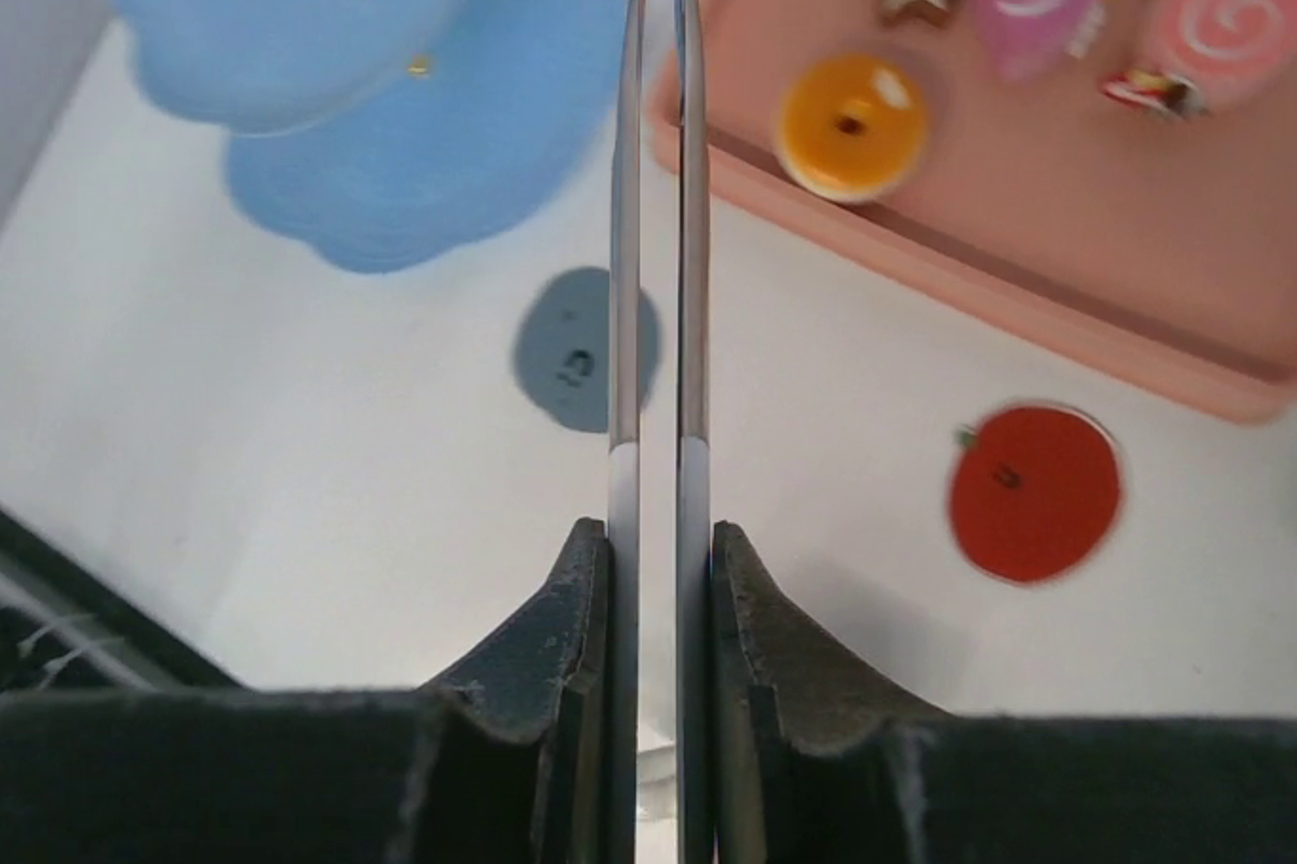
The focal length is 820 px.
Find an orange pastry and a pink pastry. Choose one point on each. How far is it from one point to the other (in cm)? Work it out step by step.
Orange pastry: pixel (851, 122), depth ≈ 38.1 cm
Pink pastry: pixel (1064, 25), depth ≈ 36.2 cm
Difference across the image ≈ 9.9 cm
Depth difference = 38.1 - 36.2 = 1.9 cm
Distance = √(difference across the image² + depth difference²) = √(9.9² + 1.9²) = 10.1 cm
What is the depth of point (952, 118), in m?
0.40
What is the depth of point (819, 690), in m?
0.08
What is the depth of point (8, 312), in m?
0.53
